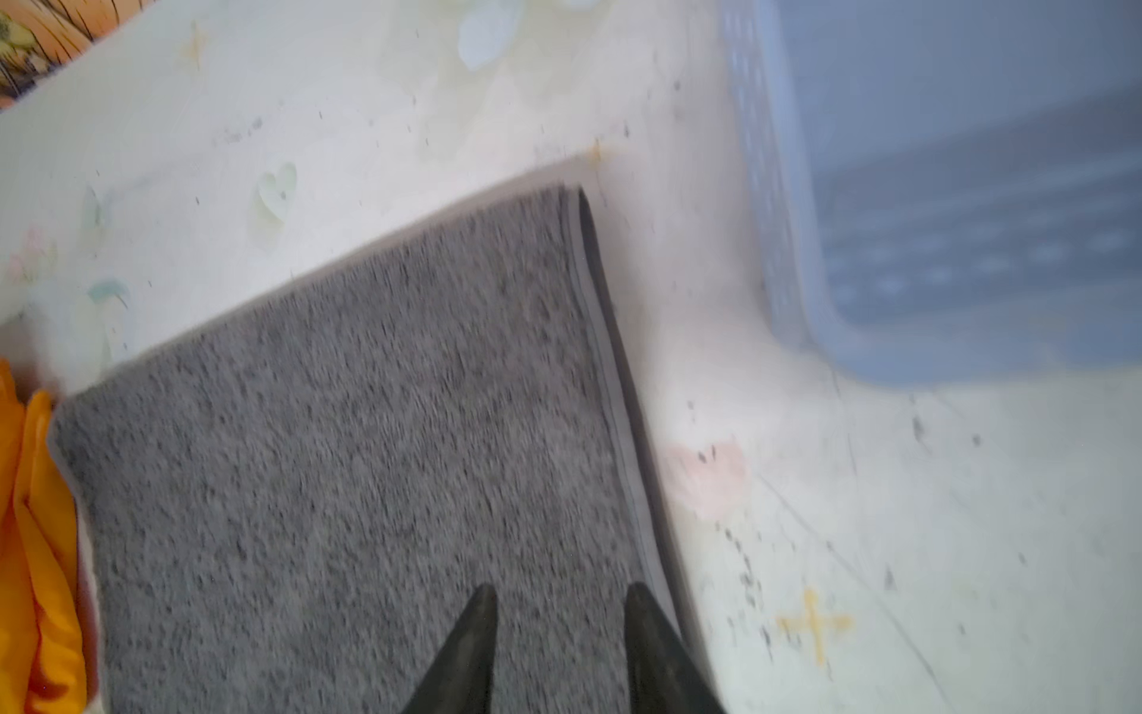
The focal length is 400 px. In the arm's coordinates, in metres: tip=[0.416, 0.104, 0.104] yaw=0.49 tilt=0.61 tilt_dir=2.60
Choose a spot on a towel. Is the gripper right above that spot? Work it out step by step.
Towel: at (346, 462)
Spot straight below the gripper: (619, 513)
Offset right in the image ≈ -0.152 m
Offset up in the image ≈ 0.013 m
Image right, in the arm's axes = (cos(yaw), sin(yaw)) = (cos(0.49), sin(0.49)) = (0.882, 0.471)
Image up, in the arm's axes = (-sin(yaw), cos(yaw)) = (-0.471, 0.882)
Move = offset right × image right + offset up × image up = -0.152 × (0.882, 0.471) + 0.013 × (-0.471, 0.882) = (-0.140, -0.060) m
Target = tip + move = (0.416, 0.104) + (-0.140, -0.060) = (0.276, 0.044) m
Length of the move = √((-0.140)² + (-0.060)²) = 0.152 m
Lined up (within 0.02 m)? 0.152 ≥ 0.02, so no
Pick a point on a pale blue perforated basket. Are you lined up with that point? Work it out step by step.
Pale blue perforated basket: at (959, 248)
Spot straight below the gripper: (619, 513)
Offset right in the image ≈ 0.121 m
Offset up in the image ≈ 0.095 m
Image right, in the arm's axes = (cos(yaw), sin(yaw)) = (cos(0.49), sin(0.49)) = (0.882, 0.471)
Image up, in the arm's axes = (-sin(yaw), cos(yaw)) = (-0.471, 0.882)
Move = offset right × image right + offset up × image up = 0.121 × (0.882, 0.471) + 0.095 × (-0.471, 0.882) = (0.062, 0.141) m
Target = tip + move = (0.416, 0.104) + (0.062, 0.141) = (0.478, 0.245) m
Length of the move = √(0.062² + 0.141²) = 0.154 m
Lined up (within 0.02 m)? 0.154 ≥ 0.02, so no
